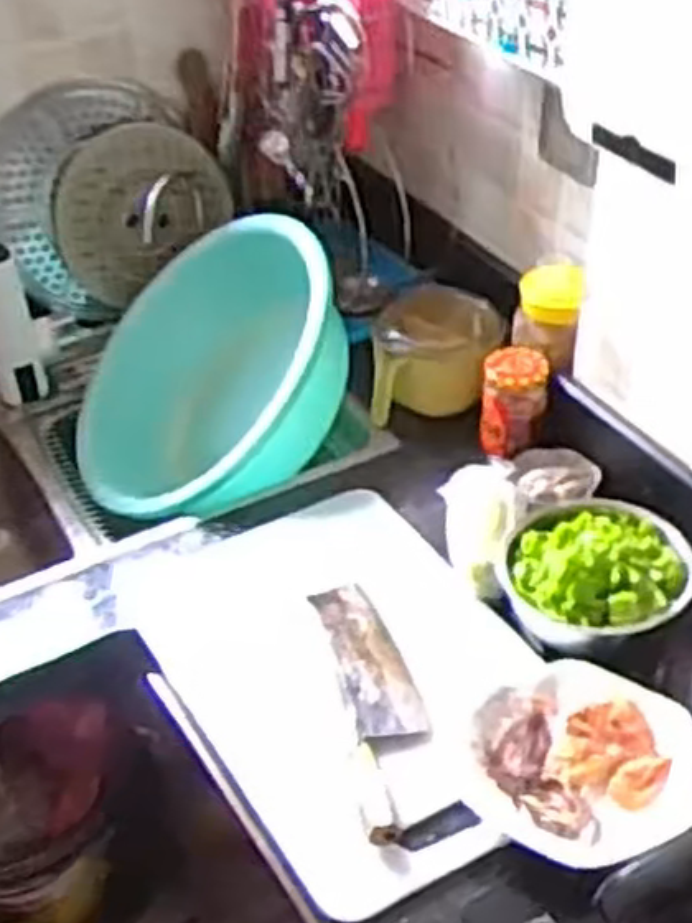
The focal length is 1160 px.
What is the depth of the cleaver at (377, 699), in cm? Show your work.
Edge pixels: (335, 587), (397, 843)
Physical size ≈ 23.2 cm
Size in the image = √((397 - 335)² + (843 - 587)²) = 263 px
Depth = focal length · physical size / size in the image = 1160 · 23.2 / 263 = 102.3 cm
